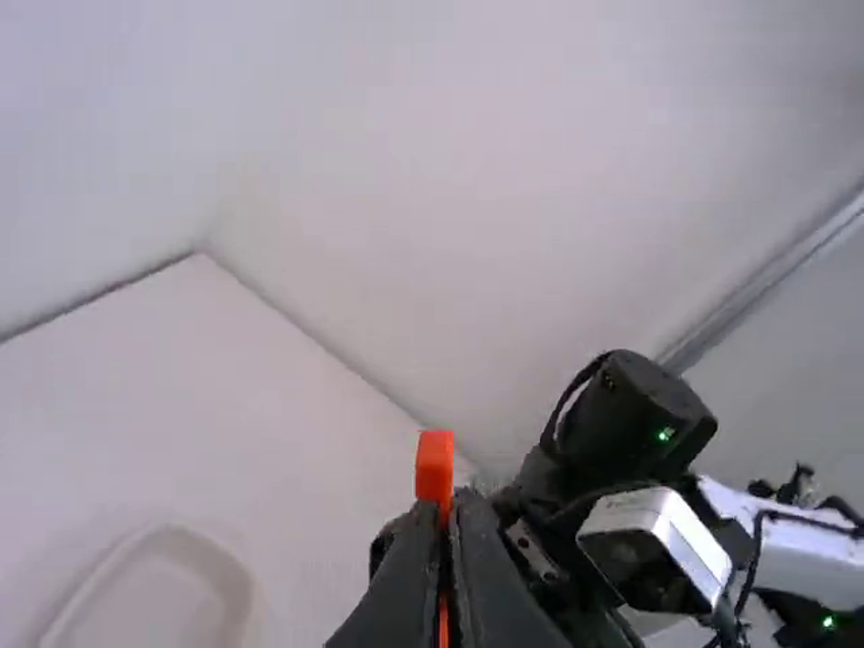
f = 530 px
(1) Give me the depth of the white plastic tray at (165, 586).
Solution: 516 mm
